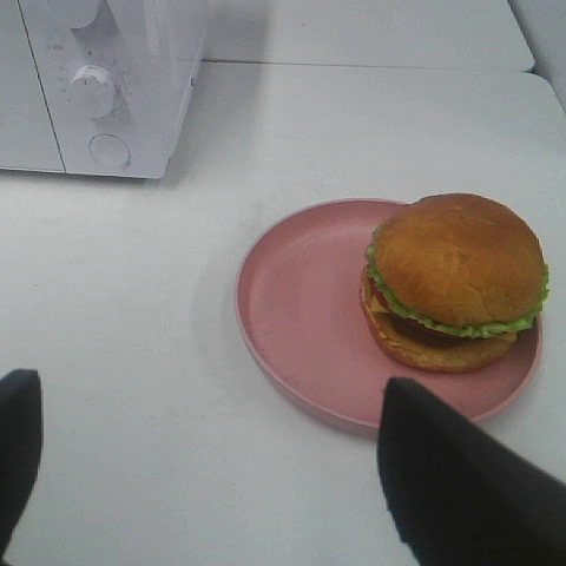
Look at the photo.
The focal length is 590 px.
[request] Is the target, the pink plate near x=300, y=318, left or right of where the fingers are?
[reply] Right.
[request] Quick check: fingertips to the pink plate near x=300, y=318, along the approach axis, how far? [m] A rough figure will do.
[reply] Approx. 0.28 m.
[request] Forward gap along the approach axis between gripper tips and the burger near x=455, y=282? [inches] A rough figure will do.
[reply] Approx. 9 in.
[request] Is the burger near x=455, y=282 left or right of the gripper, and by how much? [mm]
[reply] Right: 145 mm.
